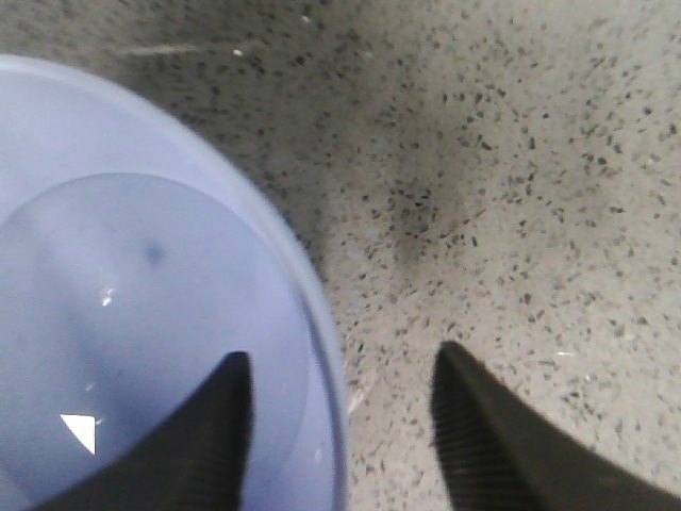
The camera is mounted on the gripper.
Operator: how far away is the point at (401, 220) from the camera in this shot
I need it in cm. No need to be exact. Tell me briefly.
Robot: Roughly 16cm from the viewpoint.
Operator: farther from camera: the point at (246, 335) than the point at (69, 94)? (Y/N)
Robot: Y
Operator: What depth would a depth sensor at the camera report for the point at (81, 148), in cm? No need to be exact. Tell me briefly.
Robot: I'd say 15cm.
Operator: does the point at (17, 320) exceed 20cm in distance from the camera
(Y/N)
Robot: N
